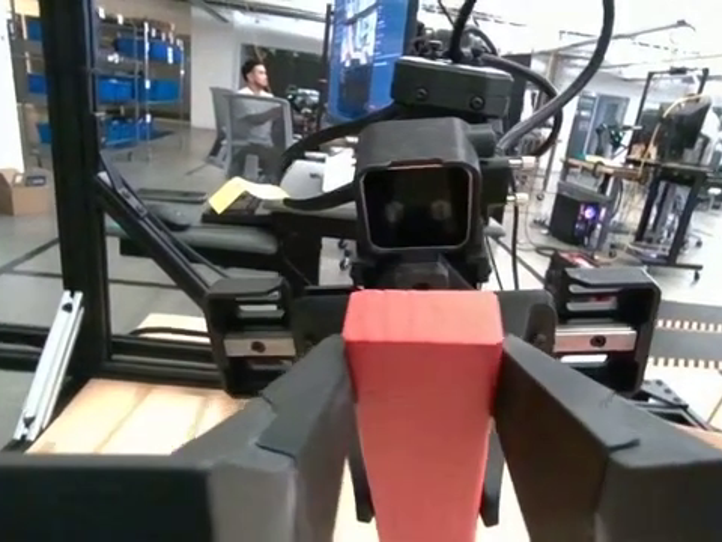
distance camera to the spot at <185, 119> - 516 cm
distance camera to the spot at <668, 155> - 454 cm
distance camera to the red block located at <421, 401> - 10 cm
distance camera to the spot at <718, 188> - 517 cm
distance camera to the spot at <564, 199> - 468 cm
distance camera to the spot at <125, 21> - 478 cm
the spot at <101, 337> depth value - 56 cm
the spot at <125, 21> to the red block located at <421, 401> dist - 576 cm
